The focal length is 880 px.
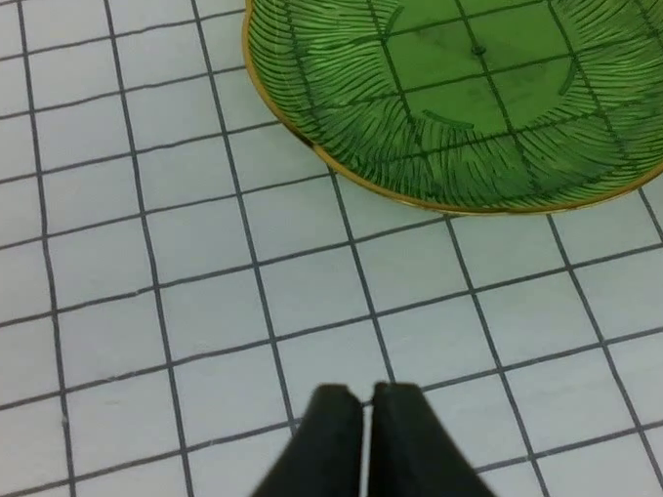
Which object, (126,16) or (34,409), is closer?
(34,409)

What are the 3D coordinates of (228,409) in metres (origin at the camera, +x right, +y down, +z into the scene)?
(-0.045, 0.071, 0.392)

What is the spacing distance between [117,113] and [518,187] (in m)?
0.21

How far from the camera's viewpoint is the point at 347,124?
1.495 ft

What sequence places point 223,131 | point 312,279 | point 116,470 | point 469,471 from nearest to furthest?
1. point 469,471
2. point 116,470
3. point 312,279
4. point 223,131

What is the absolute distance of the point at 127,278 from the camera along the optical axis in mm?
422

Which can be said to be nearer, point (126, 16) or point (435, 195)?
point (435, 195)

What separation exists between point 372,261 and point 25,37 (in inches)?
9.33

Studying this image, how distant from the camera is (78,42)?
0.49 m

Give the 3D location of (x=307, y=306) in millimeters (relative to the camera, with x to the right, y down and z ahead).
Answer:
(-11, 27, 412)

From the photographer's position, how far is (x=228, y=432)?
1.272 feet

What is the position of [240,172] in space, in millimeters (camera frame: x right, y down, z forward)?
(-46, -39, 447)

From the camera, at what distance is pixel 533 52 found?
472mm

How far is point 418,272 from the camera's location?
0.42 metres

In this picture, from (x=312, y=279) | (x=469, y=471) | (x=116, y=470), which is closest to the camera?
(x=469, y=471)

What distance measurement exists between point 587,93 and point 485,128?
0.190 feet

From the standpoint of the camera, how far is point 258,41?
446mm

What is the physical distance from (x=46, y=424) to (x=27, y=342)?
0.04m

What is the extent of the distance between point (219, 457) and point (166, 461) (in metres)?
0.02

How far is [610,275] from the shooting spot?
41.2 centimetres

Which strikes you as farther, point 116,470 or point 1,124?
point 1,124

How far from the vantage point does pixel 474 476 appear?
89 millimetres
